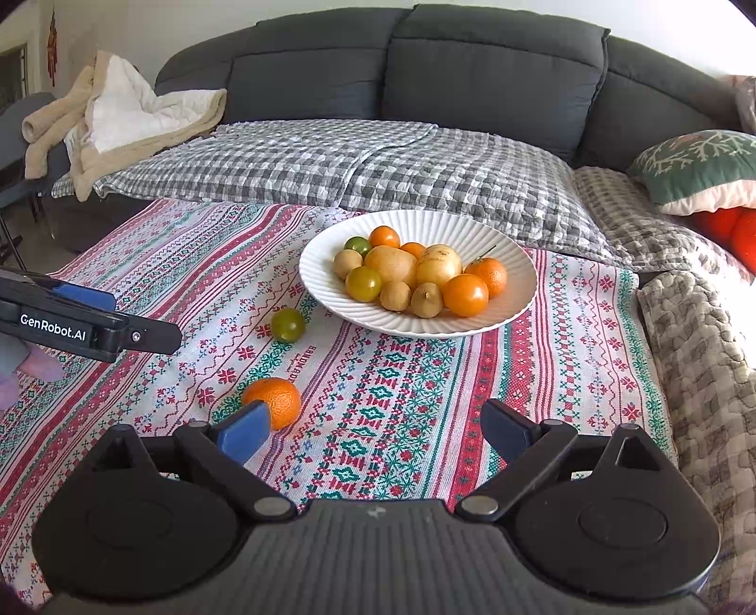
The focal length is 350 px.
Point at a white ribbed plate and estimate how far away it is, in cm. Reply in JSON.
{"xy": [471, 238], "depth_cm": 35.5}
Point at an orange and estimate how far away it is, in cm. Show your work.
Location: (279, 393)
Opposite edges: (252, 383), (297, 417)
Apparent span = sqrt((297 - 252)^2 + (417 - 383)^2) = 56 px
Real span: about 3.5 cm
Distance = focal length * real span / apparent span = 350 * 3.5 / 56 = 21.9 cm
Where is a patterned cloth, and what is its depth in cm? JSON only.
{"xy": [387, 424], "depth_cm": 22.2}
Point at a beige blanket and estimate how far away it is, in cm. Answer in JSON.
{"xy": [111, 120], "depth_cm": 80.8}
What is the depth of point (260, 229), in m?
0.438
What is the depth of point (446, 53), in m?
0.709
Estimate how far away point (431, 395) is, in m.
0.241
